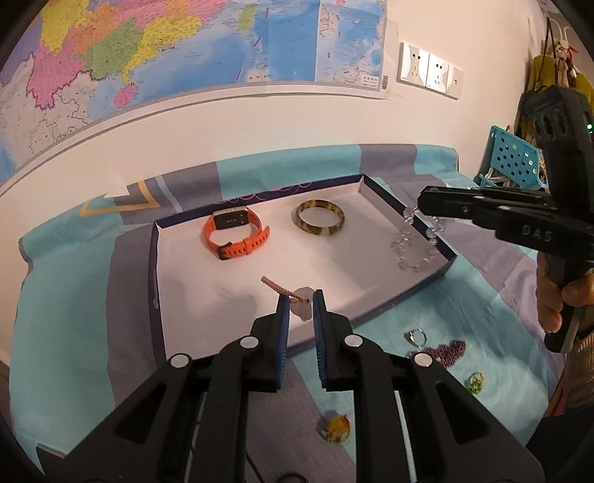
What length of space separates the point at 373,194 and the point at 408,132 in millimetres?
247

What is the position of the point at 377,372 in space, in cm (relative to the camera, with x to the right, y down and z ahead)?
(2.5, 4.3, 6.1)

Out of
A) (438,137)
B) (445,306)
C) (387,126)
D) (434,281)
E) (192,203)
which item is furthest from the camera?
(438,137)

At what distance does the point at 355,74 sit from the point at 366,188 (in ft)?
0.666

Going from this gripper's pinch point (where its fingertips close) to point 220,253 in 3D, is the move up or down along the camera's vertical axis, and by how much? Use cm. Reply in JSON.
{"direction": "up", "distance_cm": 2.0}

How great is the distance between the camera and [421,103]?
387mm

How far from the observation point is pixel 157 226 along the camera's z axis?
232mm

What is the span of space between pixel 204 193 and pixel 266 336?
0.286m

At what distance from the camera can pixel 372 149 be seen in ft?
1.322

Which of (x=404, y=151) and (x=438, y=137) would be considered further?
(x=438, y=137)

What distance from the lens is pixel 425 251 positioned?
250 millimetres

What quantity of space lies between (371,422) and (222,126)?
346 mm

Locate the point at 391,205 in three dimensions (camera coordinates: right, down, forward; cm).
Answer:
(12.6, -4.6, 29.2)

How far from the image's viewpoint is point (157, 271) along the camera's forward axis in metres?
0.206

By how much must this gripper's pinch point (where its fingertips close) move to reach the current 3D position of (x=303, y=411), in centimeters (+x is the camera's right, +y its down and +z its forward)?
(0.3, 9.1, 0.2)

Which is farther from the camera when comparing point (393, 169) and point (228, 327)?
point (393, 169)

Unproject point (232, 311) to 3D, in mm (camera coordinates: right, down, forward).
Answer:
(-59, 64, 189)

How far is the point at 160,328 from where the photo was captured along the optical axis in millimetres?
148

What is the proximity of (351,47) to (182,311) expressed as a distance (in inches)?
16.95

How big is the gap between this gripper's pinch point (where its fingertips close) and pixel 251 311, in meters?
0.078

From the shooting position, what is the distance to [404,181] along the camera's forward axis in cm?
36.9

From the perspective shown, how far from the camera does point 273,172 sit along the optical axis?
344mm

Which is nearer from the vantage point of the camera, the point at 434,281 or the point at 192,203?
the point at 434,281

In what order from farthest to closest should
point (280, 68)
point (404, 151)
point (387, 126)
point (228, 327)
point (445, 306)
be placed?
point (404, 151) → point (387, 126) → point (280, 68) → point (445, 306) → point (228, 327)

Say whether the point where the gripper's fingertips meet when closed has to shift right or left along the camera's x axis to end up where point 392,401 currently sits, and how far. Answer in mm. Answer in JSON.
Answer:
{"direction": "right", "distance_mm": 26}

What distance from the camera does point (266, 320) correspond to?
0.095 meters

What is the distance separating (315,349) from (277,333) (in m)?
0.102
